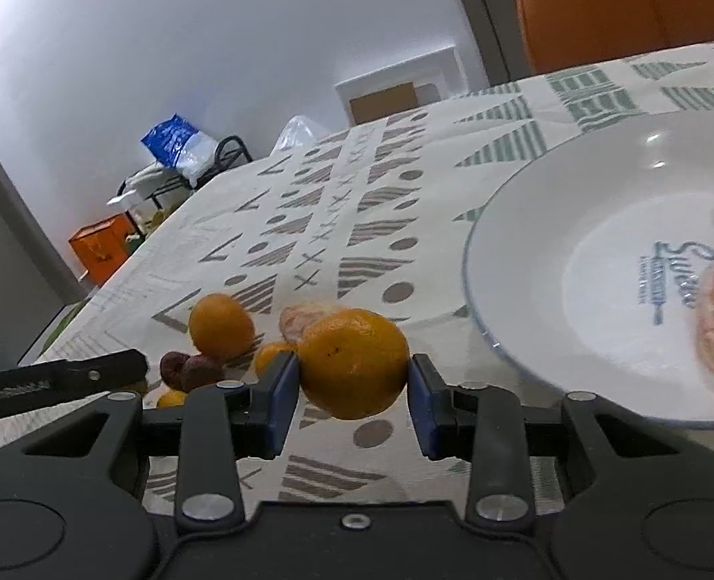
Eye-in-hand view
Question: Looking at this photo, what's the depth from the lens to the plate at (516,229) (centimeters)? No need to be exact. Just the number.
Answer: 23

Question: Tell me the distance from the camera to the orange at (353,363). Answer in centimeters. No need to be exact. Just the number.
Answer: 13

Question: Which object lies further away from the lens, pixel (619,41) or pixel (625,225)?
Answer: pixel (619,41)

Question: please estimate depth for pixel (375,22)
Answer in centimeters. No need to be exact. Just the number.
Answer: 153

